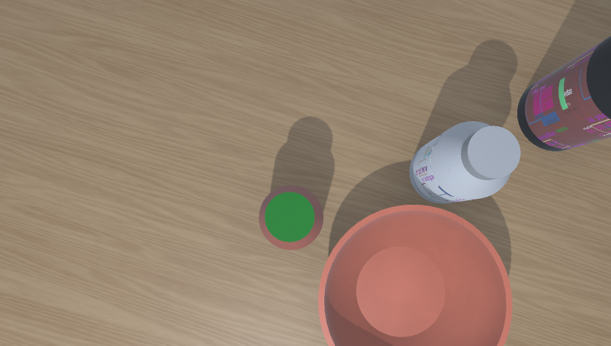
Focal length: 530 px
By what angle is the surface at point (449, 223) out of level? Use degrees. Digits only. 76
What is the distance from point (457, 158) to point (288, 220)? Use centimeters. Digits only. 10.8
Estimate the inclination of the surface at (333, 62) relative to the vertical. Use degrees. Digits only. 90
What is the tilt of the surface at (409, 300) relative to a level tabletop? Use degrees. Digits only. 0
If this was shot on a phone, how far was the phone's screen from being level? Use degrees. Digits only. 5
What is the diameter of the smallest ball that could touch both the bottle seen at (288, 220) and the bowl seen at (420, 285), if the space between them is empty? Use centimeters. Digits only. 1.3
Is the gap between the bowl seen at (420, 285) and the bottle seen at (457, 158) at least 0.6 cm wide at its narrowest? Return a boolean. True
